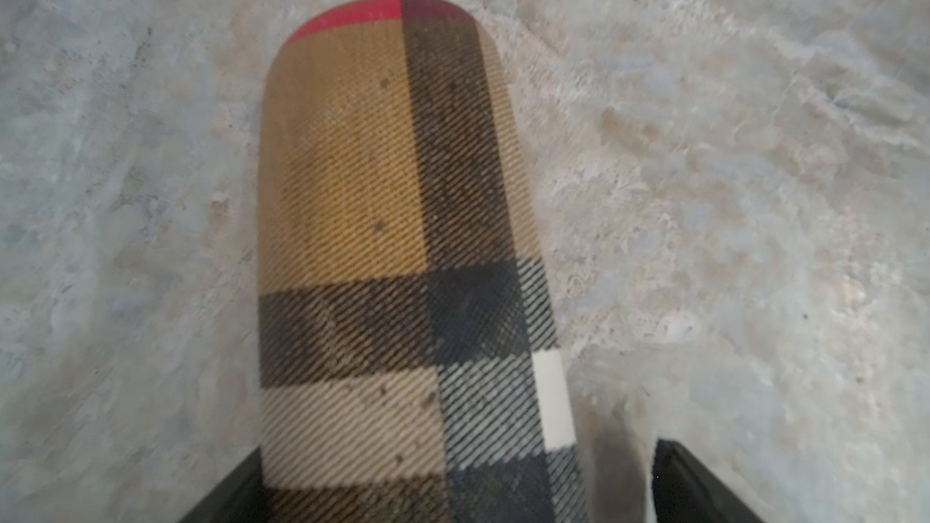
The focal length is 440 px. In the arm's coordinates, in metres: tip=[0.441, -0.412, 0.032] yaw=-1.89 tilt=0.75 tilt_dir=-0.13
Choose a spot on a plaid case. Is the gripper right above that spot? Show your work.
Plaid case: pixel (418, 441)
Spot straight below the gripper: (473, 458)
Offset right in the picture ~ -0.005 m
Offset up in the picture ~ 0.007 m
Picture right, in the arm's axes = (cos(yaw), sin(yaw)) = (cos(-1.89), sin(-1.89)) = (-0.314, -0.949)
Picture up, in the arm's axes = (-sin(yaw), cos(yaw)) = (0.949, -0.314)
Move = offset right * picture right + offset up * picture up = -0.005 * (-0.314, -0.949) + 0.007 * (0.949, -0.314) = (0.008, 0.003) m
New position = tip + move = (0.441, -0.412) + (0.008, 0.003) = (0.449, -0.409) m
Length of the move = sqrt(0.008**2 + 0.003**2) = 0.009 m
Lined up (within 0.02 m)? 0.009 < 0.02, so yes
